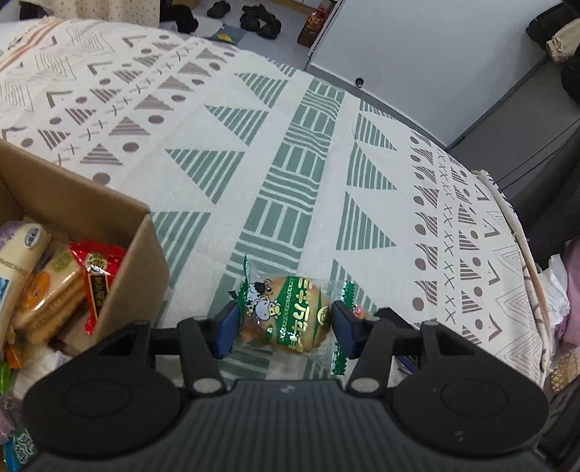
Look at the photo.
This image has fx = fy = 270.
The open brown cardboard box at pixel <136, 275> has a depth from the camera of 99mm.
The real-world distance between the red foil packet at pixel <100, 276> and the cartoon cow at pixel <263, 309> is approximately 92mm.
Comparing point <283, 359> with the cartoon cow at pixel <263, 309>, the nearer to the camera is the cartoon cow at pixel <263, 309>.
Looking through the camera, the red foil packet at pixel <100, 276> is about 121mm away.
